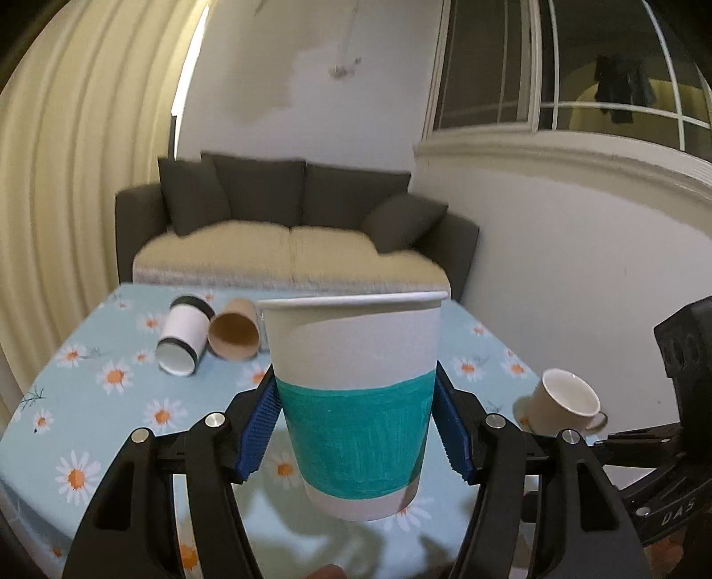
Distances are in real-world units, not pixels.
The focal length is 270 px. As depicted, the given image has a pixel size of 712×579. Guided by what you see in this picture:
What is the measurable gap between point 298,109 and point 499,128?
3.314 feet

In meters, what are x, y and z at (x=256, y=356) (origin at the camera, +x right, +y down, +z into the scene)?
(-0.137, 0.078, 0.349)

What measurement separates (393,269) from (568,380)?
716 millimetres

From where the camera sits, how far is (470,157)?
993mm

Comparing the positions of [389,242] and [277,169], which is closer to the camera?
[389,242]

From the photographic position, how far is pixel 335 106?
1223 millimetres

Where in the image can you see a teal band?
(356, 419)

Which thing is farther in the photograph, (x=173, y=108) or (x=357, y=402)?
(x=173, y=108)

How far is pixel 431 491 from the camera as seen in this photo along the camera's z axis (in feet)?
0.671

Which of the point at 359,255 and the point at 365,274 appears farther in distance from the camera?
the point at 359,255

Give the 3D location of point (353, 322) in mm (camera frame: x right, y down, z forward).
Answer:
(-1, 6, 74)

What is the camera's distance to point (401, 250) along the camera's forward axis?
1.074 meters

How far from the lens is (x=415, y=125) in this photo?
4.432ft

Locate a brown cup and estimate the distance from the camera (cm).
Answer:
(234, 336), 35.1 cm

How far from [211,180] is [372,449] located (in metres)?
1.219

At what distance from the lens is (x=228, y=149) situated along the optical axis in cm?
119.7

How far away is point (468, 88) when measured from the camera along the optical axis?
942mm

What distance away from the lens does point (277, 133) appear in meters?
1.226

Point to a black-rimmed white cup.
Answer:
(185,339)

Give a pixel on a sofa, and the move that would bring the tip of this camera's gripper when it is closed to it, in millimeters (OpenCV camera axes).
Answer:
(289, 223), offset (-328, -398, 1138)

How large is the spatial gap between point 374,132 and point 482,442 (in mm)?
1593
